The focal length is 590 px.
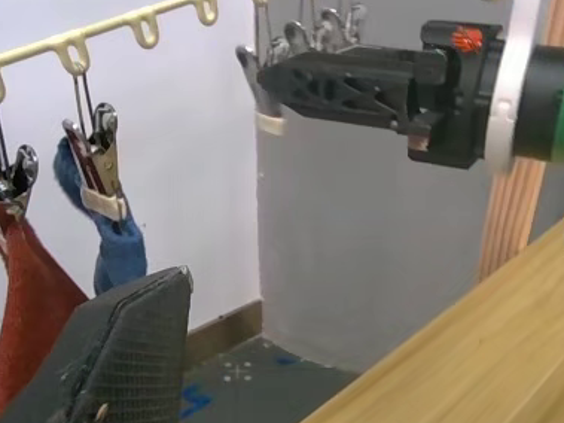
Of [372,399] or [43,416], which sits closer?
[43,416]

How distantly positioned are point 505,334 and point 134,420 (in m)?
0.42

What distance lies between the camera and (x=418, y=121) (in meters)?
0.24

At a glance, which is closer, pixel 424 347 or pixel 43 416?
pixel 43 416

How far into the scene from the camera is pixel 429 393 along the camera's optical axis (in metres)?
0.40

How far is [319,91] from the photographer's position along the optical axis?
0.25m

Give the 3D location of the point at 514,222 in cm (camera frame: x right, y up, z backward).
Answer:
(22.9, -1.0, -55.5)

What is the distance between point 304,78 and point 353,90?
0.89 inches

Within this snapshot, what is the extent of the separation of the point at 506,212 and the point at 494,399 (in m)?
0.23

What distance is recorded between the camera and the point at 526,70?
0.23 meters

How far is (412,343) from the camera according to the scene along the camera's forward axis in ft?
1.45

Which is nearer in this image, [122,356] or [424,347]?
[122,356]

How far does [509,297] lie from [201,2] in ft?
1.18

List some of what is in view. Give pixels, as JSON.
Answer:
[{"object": "clip hanger", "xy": [145, 33]}]

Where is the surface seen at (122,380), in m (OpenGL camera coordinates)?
(-0.020, -0.022, -0.076)

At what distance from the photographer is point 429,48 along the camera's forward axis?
237 millimetres

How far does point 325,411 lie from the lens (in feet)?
1.27

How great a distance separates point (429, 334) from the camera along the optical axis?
0.45m
